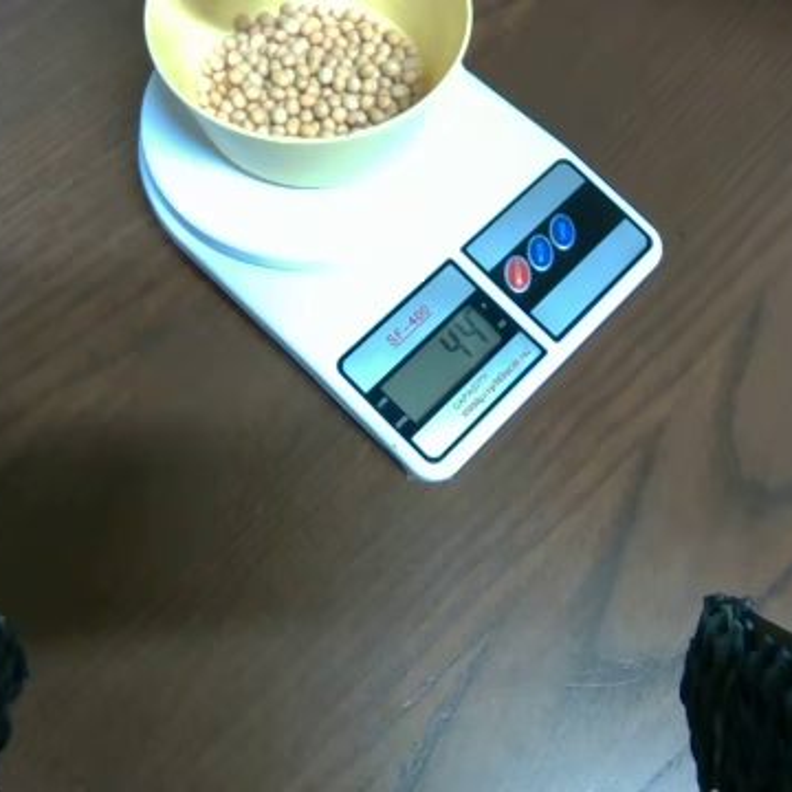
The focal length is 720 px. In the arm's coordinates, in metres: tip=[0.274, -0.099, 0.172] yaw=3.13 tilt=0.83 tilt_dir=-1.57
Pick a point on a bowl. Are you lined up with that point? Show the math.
Bowl: pixel (322, 168)
Going straight down, the gripper lands at: (357, 667)
Offset right in the picture ≈ -0.015 m
Offset up in the picture ≈ 0.171 m
Picture right, in the arm's axes = (cos(yaw), sin(yaw)) = (cos(3.13), sin(3.13)) = (-1.000, 0.012)
Picture up, in the arm's axes = (-sin(yaw), cos(yaw)) = (-0.012, -1.000)
Move = offset right * picture right + offset up * picture up = -0.015 * (-1.000, 0.012) + 0.171 * (-0.012, -1.000) = (0.013, -0.171) m
New position = tip + move = (0.274, -0.099) + (0.013, -0.171) = (0.287, -0.270) m
Distance to move = sqrt(0.013^2 + (-0.171)^2) = 0.171 m
Lined up (within 0.02 m)? 0.171 >= 0.02, so no
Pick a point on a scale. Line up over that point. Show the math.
Scale: pixel (434, 276)
Going straight down, the gripper lands at: (357, 667)
Offset right in the picture ≈ 0.029 m
Offset up in the picture ≈ 0.149 m
Picture right, in the arm's axes = (cos(yaw), sin(yaw)) = (cos(3.13), sin(3.13)) = (-1.000, 0.012)
Picture up, in the arm's axes = (-sin(yaw), cos(yaw)) = (-0.012, -1.000)
Move = offset right * picture right + offset up * picture up = 0.029 * (-1.000, 0.012) + 0.149 * (-0.012, -1.000) = (-0.031, -0.149) m
New position = tip + move = (0.274, -0.099) + (-0.031, -0.149) = (0.243, -0.248) m
Distance to move = sqrt((-0.031)^2 + (-0.149)^2) = 0.152 m
Lined up before the move (within 0.02 m)? 0.152 >= 0.02, so no
